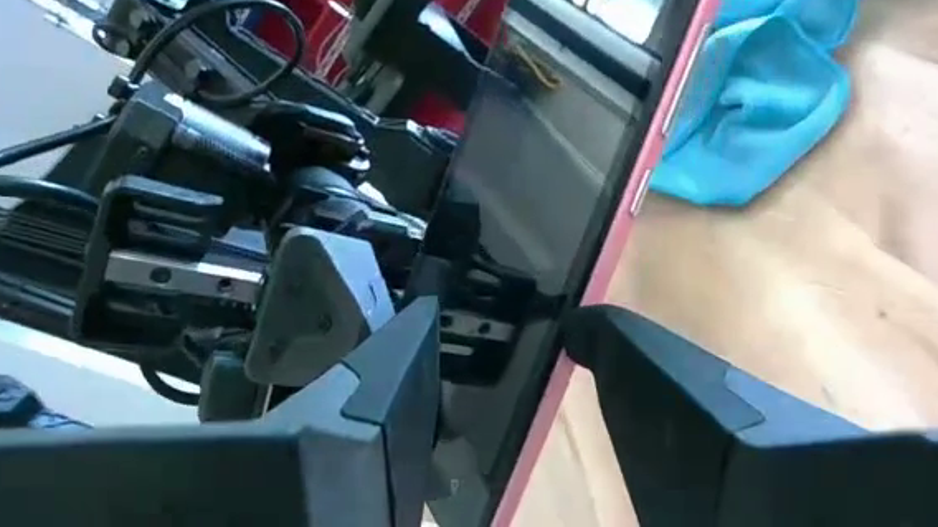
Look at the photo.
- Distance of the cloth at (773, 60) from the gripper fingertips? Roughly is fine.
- Looks like 32 cm.
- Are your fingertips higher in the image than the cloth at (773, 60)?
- No.
